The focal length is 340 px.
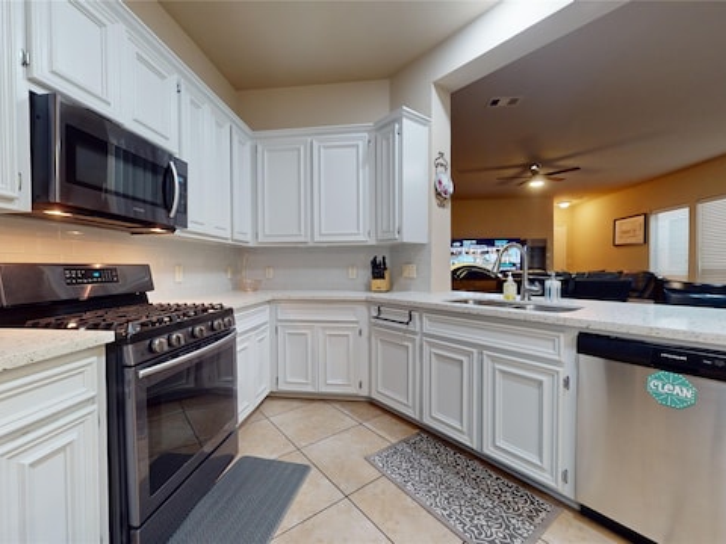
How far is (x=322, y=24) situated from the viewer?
2391 millimetres

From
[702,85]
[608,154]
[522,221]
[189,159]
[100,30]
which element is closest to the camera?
[100,30]

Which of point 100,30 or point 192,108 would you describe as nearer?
point 100,30

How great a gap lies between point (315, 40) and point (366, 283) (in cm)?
201

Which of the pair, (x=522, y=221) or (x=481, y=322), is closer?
(x=481, y=322)

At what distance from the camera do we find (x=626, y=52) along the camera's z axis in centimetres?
267

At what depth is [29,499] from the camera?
0.85 metres

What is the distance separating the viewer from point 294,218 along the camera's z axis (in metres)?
2.89

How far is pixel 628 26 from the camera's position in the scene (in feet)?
7.83

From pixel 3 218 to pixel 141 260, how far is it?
72 cm

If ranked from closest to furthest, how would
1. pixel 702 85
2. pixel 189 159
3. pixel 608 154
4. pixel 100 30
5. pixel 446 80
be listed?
pixel 100 30 < pixel 189 159 < pixel 446 80 < pixel 702 85 < pixel 608 154

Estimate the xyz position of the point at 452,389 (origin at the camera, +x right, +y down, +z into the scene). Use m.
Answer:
(0.52, 0.69, 2.01)

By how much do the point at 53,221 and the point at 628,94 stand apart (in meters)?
4.62

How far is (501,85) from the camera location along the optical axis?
3.15m

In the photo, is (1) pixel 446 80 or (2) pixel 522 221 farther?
(2) pixel 522 221

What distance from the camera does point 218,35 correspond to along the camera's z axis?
2.47 m

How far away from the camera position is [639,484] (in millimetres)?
1340

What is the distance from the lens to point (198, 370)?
1542mm

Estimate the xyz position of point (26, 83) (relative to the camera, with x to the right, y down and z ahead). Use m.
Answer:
(-1.15, -0.64, 1.10)

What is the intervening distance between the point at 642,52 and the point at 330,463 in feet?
12.1

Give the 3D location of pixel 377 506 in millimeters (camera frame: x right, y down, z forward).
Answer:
(61, 1088, 1561)

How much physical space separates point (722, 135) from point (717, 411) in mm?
5106

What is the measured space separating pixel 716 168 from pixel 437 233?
5.43 meters
